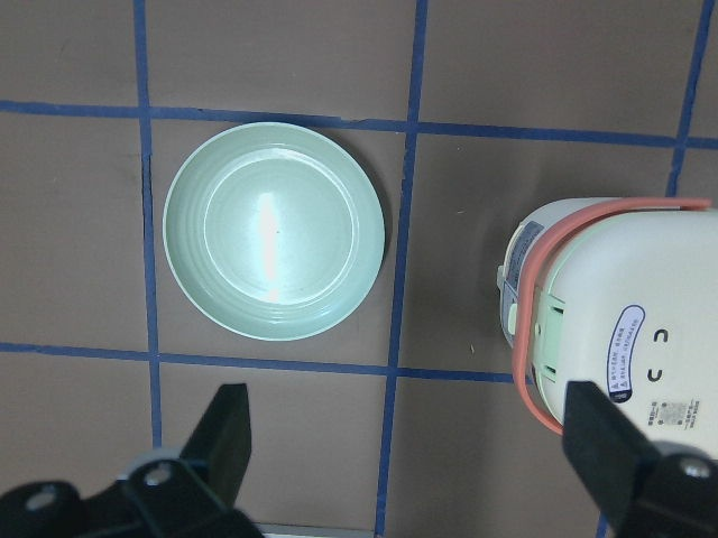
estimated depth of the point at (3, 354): 52.0 cm
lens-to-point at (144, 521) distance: 9.5 cm
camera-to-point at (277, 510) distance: 54.3 cm
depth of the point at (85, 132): 48.0 cm
